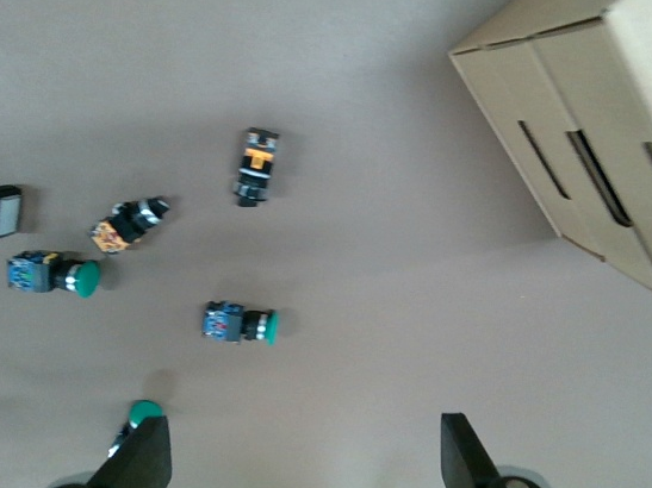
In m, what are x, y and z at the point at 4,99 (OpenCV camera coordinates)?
(-0.305, -0.137, 0.443)

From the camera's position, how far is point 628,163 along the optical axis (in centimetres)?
28.0

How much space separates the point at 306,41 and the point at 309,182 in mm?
136

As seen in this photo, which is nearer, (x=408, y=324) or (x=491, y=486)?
(x=491, y=486)

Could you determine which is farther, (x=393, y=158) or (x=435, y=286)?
(x=435, y=286)

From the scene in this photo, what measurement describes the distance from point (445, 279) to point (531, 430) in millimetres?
264

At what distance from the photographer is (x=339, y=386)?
0.565 metres

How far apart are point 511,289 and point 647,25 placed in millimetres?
364

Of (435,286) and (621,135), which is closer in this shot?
(621,135)

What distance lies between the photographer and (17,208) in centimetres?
46.6

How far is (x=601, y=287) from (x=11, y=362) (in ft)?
2.290

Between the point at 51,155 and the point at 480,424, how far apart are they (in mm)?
593

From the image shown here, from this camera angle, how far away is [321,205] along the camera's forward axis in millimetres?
492

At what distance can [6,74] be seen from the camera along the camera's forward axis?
436 mm

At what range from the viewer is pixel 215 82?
44.8 centimetres

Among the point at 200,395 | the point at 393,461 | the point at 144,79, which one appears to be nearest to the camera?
the point at 144,79

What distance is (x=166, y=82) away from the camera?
1.463ft

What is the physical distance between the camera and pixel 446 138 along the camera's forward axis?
477 mm

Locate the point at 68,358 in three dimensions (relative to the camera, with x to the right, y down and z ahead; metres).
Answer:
(-0.298, 0.133, 0.533)

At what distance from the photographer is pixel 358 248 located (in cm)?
50.9

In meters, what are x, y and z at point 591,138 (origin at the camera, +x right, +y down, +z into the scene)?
(0.176, -0.070, 0.301)

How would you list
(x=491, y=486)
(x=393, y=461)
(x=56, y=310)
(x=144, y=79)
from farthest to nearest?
(x=393, y=461)
(x=56, y=310)
(x=144, y=79)
(x=491, y=486)

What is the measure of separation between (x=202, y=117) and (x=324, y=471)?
471 mm
